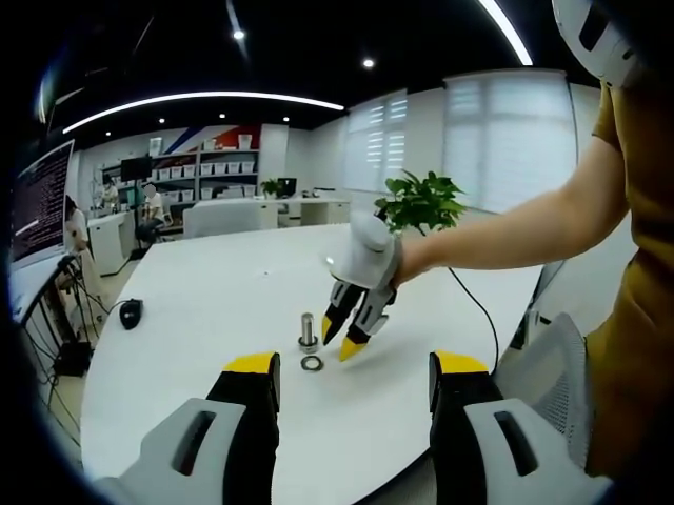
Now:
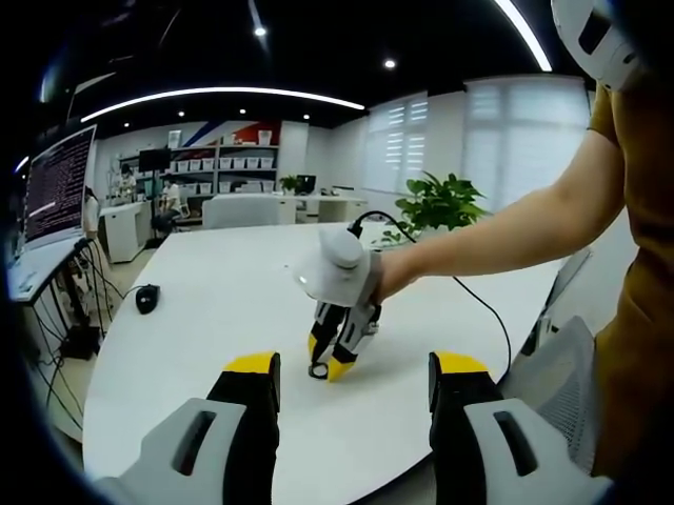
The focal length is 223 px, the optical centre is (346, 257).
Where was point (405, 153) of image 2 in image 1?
[386, 151]
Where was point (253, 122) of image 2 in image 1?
[233, 126]
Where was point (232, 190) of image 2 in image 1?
[213, 197]
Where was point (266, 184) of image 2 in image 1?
[248, 189]
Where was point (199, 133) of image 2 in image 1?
[180, 139]
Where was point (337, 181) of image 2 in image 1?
[318, 183]
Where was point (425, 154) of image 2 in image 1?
[406, 152]
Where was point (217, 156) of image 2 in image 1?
[198, 162]
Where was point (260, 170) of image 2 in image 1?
[241, 175]
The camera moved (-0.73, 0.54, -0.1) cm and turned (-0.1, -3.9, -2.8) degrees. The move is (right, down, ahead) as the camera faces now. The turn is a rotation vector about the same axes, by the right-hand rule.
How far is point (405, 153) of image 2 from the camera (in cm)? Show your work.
Match in image 1: (386, 151)
Lens distortion: too large to triangulate
Depth ≈ 310.1 cm
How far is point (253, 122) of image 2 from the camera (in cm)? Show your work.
Match in image 1: (233, 126)
Lens distortion: too large to triangulate
Depth ≈ 368.2 cm
